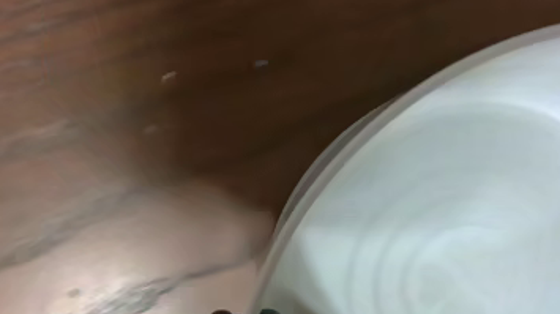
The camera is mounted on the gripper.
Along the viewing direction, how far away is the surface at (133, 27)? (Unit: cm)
11
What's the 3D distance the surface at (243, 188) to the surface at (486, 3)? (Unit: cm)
7
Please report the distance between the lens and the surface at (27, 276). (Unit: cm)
12
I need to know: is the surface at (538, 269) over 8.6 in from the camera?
No
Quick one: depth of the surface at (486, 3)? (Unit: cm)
12
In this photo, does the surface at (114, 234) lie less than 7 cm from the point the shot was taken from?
No
